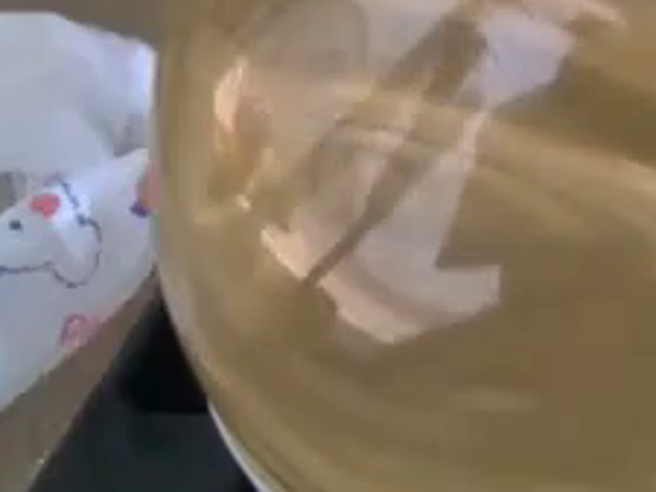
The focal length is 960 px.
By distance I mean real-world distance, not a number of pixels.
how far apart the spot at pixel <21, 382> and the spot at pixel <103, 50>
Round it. Somewhere around 6 inches.
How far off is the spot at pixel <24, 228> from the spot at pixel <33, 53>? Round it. Looks like 4 inches.
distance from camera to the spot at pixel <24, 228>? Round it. Its depth is about 15 inches.
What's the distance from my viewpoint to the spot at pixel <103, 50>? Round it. Estimated at 18 inches.
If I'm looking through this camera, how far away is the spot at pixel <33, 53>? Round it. 17 inches from the camera.
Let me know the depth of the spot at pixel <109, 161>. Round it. About 17 inches.
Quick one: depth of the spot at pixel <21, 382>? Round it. 15 inches.
